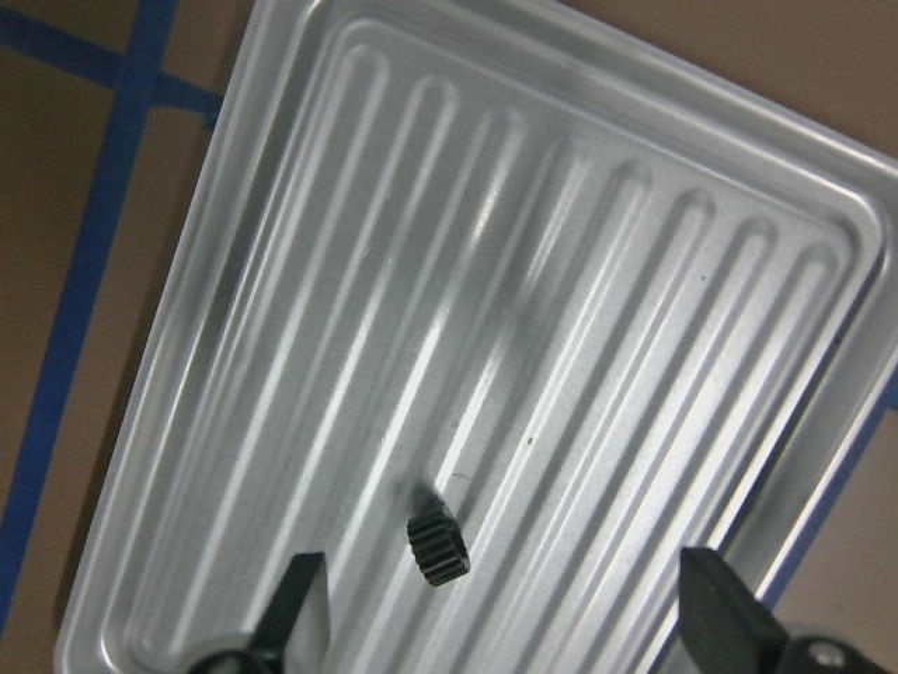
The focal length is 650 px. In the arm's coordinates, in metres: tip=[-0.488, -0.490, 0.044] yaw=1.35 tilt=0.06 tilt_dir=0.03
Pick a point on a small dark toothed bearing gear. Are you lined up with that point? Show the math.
Small dark toothed bearing gear: at (435, 534)
Spot straight below the gripper: (487, 495)
Offset right in the image ≈ -0.017 m
Offset up in the image ≈ -0.004 m
Image right, in the arm's axes = (cos(yaw), sin(yaw)) = (cos(1.35), sin(1.35)) = (0.219, 0.976)
Image up, in the arm's axes = (-sin(yaw), cos(yaw)) = (-0.976, 0.219)
Move = offset right × image right + offset up × image up = -0.017 × (0.219, 0.976) + (-0.004) × (-0.976, 0.219) = (0.000, -0.017) m
Target = tip + move = (-0.488, -0.490) + (0.000, -0.017) = (-0.488, -0.507) m
Length of the move = √(0.000² + (-0.017)²) = 0.017 m
Lined up (within 0.02 m)? 0.017 < 0.02, so yes
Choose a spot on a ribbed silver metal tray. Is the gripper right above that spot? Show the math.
Ribbed silver metal tray: at (507, 263)
Spot straight below the gripper: (487, 495)
Offset right in the image ≈ 0.007 m
Offset up in the image ≈ 0.073 m
Image right, in the arm's axes = (cos(yaw), sin(yaw)) = (cos(1.35), sin(1.35)) = (0.219, 0.976)
Image up, in the arm's axes = (-sin(yaw), cos(yaw)) = (-0.976, 0.219)
Move = offset right × image right + offset up × image up = 0.007 × (0.219, 0.976) + 0.073 × (-0.976, 0.219) = (-0.070, 0.023) m
Target = tip + move = (-0.488, -0.490) + (-0.070, 0.023) = (-0.558, -0.467) m
Length of the move = √((-0.070)² + 0.023²) = 0.074 m
Lined up (within 0.02 m)? 0.074 ≥ 0.02, so no
